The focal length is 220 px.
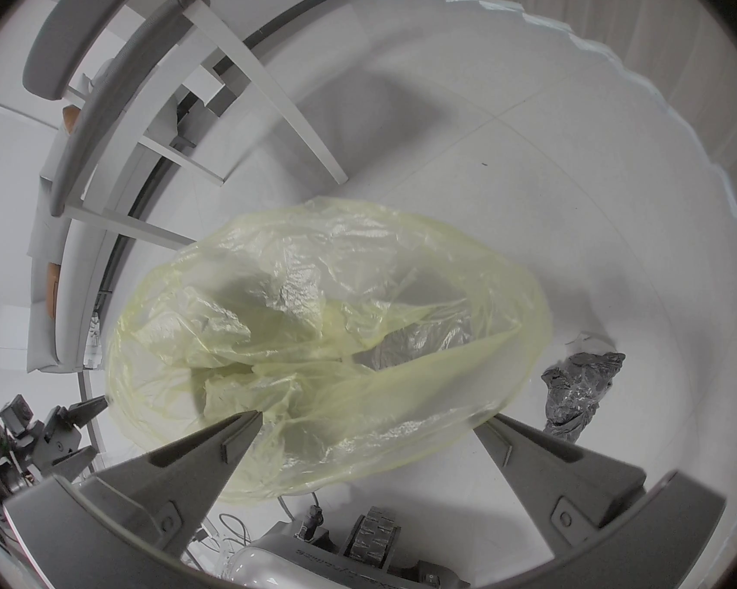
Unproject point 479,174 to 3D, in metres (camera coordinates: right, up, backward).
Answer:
(0.214, 0.231, -0.375)

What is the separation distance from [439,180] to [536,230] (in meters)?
0.201

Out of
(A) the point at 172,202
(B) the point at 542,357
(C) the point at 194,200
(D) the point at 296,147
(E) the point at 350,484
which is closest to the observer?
(B) the point at 542,357

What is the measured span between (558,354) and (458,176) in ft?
1.191

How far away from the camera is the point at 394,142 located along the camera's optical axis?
444 millimetres

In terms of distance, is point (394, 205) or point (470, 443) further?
point (394, 205)

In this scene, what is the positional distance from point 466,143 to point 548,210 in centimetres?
21.0

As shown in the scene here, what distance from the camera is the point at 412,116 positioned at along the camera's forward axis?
0.440 meters

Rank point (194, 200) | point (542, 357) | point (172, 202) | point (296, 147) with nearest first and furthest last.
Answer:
point (542, 357) < point (296, 147) < point (194, 200) < point (172, 202)

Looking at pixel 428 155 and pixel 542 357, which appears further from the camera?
pixel 428 155

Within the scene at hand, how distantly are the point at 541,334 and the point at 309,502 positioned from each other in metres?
0.578

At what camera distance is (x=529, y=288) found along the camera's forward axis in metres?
0.321

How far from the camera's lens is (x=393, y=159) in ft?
1.436

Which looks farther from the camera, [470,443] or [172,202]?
[172,202]

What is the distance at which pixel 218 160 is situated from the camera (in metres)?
0.685

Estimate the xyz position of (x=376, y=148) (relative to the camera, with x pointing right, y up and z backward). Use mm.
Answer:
(19, 331, -456)

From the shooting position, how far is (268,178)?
1.827 ft

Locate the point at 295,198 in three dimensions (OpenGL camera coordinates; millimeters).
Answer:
(-176, 235, -508)

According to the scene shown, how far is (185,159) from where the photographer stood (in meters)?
0.497

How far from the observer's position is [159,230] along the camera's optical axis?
0.321m

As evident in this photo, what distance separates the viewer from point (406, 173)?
1.388 feet

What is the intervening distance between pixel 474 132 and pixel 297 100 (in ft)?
1.938

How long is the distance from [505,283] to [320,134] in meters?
0.573
